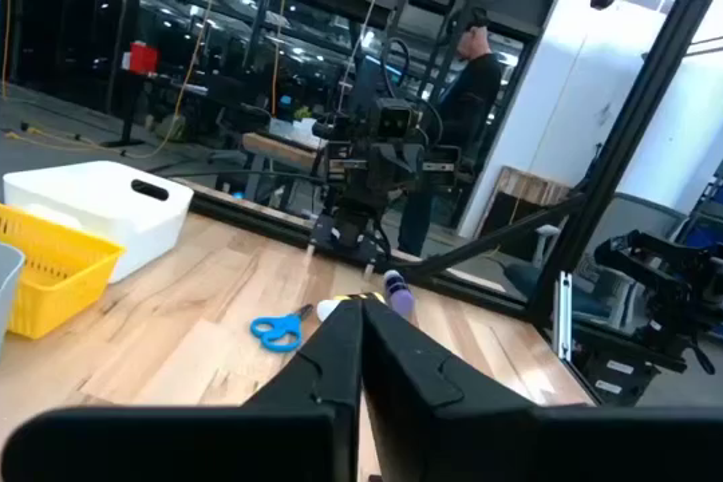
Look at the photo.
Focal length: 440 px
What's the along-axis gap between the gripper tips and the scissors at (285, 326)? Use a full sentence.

For the fingertips to be even with the scissors at (285, 326), the arm must advance 13.1 inches.

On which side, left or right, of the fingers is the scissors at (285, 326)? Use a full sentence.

To grasp the scissors at (285, 326), the jaws have to slide left.

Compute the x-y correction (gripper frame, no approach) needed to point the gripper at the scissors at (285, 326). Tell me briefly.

You'd move 2.2 inches left and 7.7 inches down.

